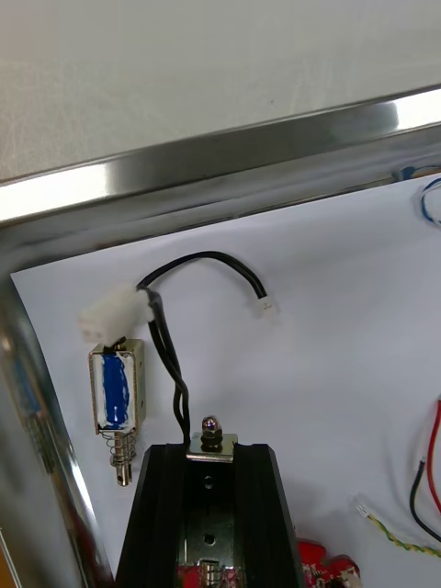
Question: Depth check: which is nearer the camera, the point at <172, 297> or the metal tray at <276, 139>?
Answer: metal tray at <276, 139>

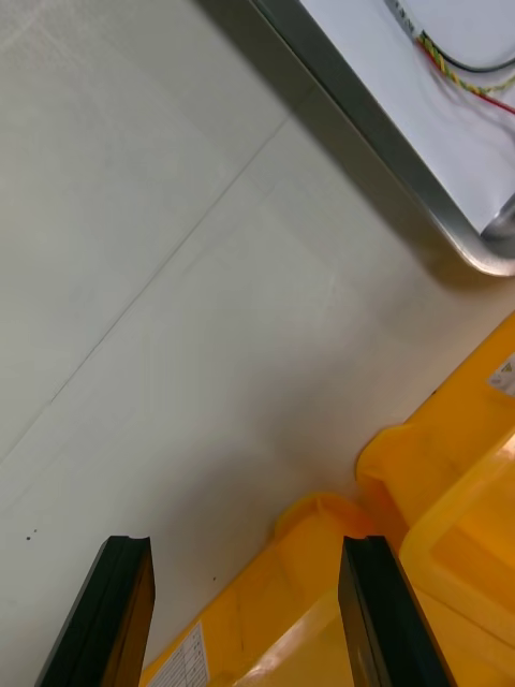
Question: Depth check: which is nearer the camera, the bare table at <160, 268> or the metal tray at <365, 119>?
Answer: metal tray

